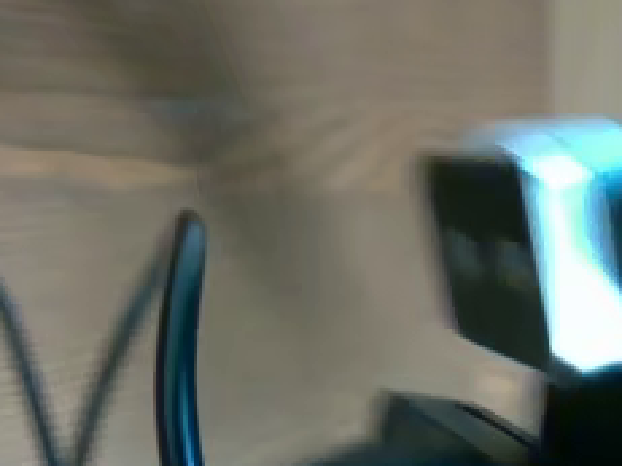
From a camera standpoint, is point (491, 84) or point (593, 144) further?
point (491, 84)

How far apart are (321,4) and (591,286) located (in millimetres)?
443

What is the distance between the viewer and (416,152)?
0.672 meters

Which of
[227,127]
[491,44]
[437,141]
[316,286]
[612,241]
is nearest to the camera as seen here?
[612,241]

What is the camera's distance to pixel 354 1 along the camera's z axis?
602 millimetres

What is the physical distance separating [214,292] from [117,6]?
0.534 ft

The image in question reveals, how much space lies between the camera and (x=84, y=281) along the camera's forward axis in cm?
41.0

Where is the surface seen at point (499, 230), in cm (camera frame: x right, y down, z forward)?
(3.4, 0.0, 16.8)

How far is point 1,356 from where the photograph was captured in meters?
0.372

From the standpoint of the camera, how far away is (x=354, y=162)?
0.602 m

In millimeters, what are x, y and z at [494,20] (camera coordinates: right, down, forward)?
(155, -183, 785)

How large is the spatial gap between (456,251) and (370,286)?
44.0 centimetres

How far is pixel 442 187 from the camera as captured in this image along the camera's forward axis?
0.183 m

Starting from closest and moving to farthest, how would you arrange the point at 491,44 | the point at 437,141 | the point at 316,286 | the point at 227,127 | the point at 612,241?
the point at 612,241
the point at 227,127
the point at 316,286
the point at 437,141
the point at 491,44

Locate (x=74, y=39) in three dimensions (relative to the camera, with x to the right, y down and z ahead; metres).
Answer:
(-0.112, -0.091, 0.404)

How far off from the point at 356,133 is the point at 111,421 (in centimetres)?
27.3

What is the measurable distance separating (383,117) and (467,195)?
466 mm

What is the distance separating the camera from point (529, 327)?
168mm

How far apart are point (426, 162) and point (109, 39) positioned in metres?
0.276

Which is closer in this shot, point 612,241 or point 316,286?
point 612,241

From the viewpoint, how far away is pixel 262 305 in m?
0.523

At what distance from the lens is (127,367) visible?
434 mm
